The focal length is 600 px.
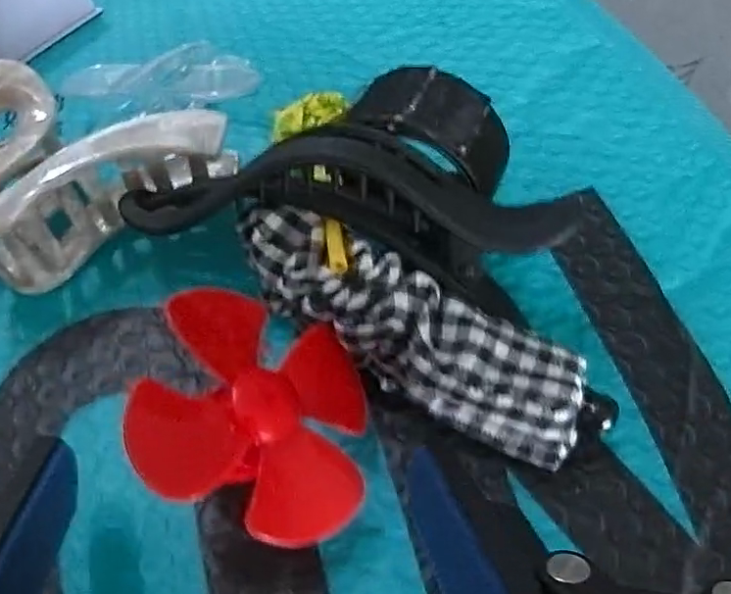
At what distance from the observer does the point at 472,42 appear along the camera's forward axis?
0.707ft

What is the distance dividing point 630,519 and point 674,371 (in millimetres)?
40

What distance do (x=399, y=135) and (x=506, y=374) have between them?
5.8 cm

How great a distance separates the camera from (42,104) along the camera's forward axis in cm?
15.1

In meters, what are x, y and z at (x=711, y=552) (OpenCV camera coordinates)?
(0.079, 0.055, 0.109)

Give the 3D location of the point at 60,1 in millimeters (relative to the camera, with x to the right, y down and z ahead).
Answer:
(-140, -143, 236)

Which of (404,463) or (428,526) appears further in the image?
(404,463)

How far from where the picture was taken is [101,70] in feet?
0.611

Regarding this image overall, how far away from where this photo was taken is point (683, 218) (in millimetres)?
161

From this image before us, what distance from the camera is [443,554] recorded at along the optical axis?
0.094 metres

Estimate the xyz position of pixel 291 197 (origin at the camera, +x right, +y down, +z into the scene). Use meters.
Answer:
(-0.016, -0.022, 0.132)

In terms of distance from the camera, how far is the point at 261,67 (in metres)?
0.215

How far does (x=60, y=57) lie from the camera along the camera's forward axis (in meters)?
0.235

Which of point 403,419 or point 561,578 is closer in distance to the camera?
point 561,578

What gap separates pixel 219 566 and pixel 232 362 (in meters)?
0.045

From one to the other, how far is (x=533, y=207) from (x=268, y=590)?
9.7 centimetres

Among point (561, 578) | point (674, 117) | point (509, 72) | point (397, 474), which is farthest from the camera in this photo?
point (509, 72)

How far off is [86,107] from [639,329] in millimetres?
206

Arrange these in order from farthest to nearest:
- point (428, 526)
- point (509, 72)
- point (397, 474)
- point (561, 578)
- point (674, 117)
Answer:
point (509, 72)
point (674, 117)
point (397, 474)
point (428, 526)
point (561, 578)

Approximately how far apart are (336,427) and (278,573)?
0.109 ft

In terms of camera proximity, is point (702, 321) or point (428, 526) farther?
point (702, 321)

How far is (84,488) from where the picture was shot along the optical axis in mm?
124

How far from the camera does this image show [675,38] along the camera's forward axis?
317 millimetres
